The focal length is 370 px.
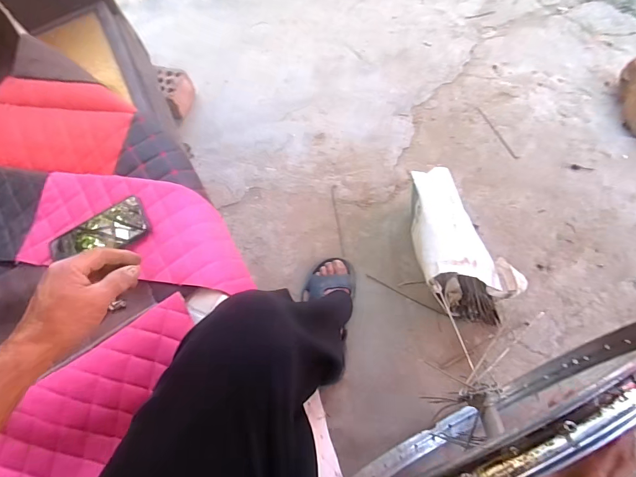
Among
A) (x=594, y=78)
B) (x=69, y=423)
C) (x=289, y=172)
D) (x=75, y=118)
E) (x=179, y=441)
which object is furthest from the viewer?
(x=594, y=78)

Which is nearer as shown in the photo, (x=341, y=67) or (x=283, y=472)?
(x=283, y=472)

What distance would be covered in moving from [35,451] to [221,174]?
69.6 centimetres

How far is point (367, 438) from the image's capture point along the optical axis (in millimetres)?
763

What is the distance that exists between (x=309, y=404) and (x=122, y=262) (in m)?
0.412

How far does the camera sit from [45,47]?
0.697 metres

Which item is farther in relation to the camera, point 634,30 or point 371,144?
point 634,30

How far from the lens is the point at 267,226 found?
0.934 meters

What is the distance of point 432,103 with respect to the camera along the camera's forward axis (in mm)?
1085

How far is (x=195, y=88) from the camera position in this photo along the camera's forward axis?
3.652 ft

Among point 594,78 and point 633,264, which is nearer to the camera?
point 633,264

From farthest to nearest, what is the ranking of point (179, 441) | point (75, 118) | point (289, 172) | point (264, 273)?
point (289, 172) > point (264, 273) > point (75, 118) > point (179, 441)

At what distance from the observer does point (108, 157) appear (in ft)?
2.096

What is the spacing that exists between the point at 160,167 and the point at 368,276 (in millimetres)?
511

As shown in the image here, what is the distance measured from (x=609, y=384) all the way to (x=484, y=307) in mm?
507

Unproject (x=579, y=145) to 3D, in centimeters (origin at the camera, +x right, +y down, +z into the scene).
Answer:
(70.8, -25.2, 100.5)

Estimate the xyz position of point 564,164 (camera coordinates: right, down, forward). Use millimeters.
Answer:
(651, -197, 979)

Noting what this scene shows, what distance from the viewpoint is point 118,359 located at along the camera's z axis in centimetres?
50.1

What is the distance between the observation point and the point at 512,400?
74.1 centimetres

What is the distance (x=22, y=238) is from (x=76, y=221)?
9.8cm

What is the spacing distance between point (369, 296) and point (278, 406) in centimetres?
52.2

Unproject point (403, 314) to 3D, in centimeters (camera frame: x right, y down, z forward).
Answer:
(19.6, 17.3, 84.1)

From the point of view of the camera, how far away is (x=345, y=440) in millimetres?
756
